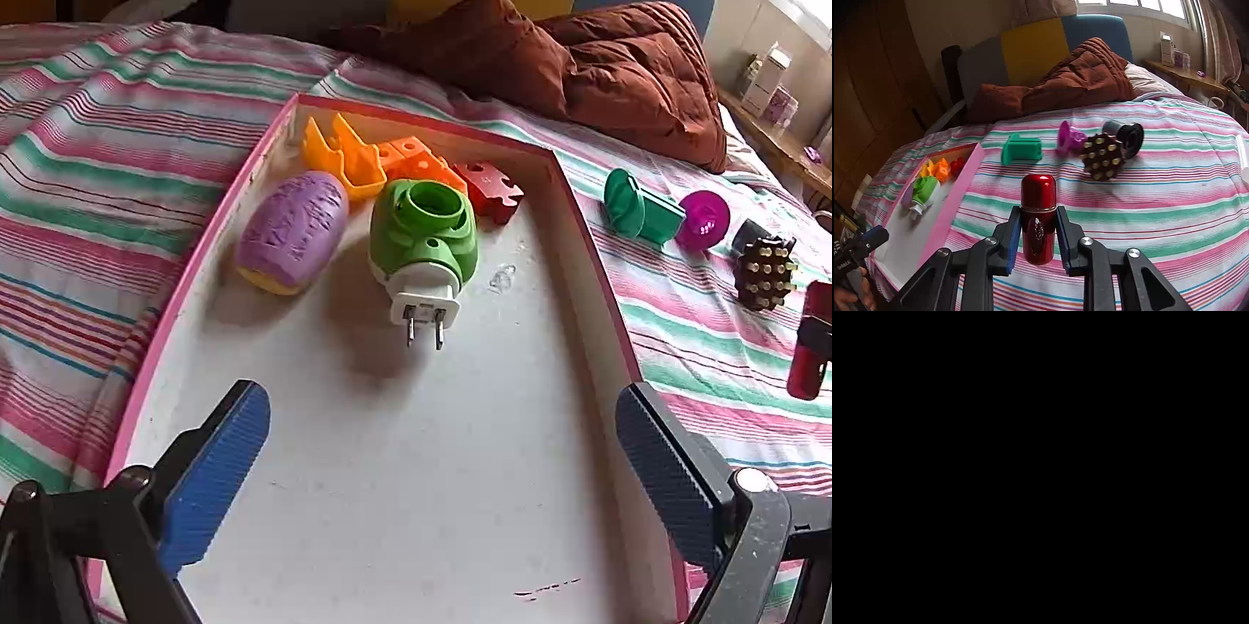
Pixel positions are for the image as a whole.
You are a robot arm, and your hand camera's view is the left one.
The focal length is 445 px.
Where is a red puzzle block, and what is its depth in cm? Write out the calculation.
Position in the image: (487, 184)
Edges: (457, 163), (514, 214)
Span in pixels = √((514 − 457)² + (214 − 163)²) = 76 px
True span ≈ 5.0 cm
Distance from the camera = focal length × true span / span in pixels = 445 × 5.0 / 76 = 29.3 cm
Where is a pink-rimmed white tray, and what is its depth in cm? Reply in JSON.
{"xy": [573, 218], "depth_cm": 26.5}
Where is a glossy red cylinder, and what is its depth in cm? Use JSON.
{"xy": [806, 375], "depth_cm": 18.8}
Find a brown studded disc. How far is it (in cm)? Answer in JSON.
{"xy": [764, 274], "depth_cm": 30.7}
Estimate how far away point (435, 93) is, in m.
0.416
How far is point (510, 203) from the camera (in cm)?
27.2
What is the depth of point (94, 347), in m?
0.148
